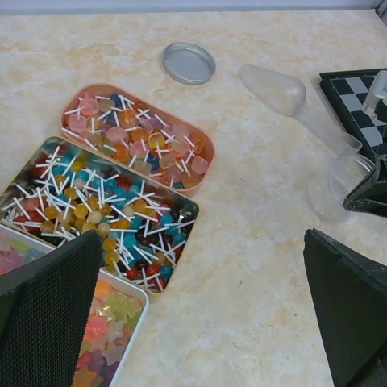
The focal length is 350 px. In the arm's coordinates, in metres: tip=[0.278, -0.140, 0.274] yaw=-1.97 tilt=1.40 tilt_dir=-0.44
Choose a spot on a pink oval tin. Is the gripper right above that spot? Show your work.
Pink oval tin: pixel (97, 85)
Going straight down, the gripper lands at: (140, 332)
Error right in the picture ≈ -0.086 m
Error up in the picture ≈ 0.283 m
Picture right, in the arm's axes = (cos(yaw), sin(yaw)) = (cos(-1.97), sin(-1.97)) = (-0.389, -0.921)
Picture up, in the arm's axes = (-sin(yaw), cos(yaw)) = (0.921, -0.389)
Move = error right × picture right + error up × picture up = -0.086 × (-0.389, -0.921) + 0.283 × (0.921, -0.389) = (0.294, -0.031) m
New position = tip + move = (0.278, -0.140) + (0.294, -0.031) = (0.572, -0.171) m
Length of the move = √(0.294² + (-0.031)²) = 0.296 m
Lined up (within 0.02 m)? 0.296 ≥ 0.02, so no
